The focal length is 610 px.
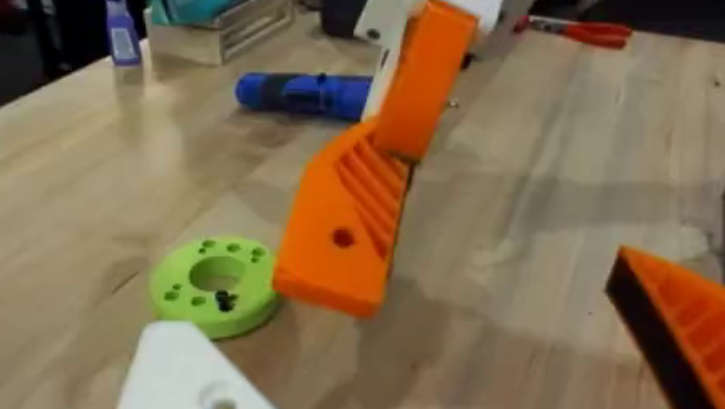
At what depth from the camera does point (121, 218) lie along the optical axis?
48.8 centimetres

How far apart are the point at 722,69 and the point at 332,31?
1.625 ft

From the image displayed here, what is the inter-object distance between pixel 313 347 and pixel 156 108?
0.39m

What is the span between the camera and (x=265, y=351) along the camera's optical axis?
0.38m

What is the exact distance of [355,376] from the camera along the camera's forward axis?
36.7 cm

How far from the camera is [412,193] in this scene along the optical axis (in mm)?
538

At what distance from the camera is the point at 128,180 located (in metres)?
0.54

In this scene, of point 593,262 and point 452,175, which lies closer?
point 593,262

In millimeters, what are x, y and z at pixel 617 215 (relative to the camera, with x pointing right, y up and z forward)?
(212, -10, 527)

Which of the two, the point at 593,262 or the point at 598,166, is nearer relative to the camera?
the point at 593,262

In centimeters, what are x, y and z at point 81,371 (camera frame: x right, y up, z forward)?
(-17.2, -10.2, 35.7)

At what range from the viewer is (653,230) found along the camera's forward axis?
511 millimetres

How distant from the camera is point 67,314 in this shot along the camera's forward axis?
395 mm

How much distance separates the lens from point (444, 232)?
494mm

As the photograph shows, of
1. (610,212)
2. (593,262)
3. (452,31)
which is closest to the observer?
(452,31)

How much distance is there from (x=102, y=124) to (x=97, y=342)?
0.32 m

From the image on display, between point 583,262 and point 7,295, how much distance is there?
0.42 m
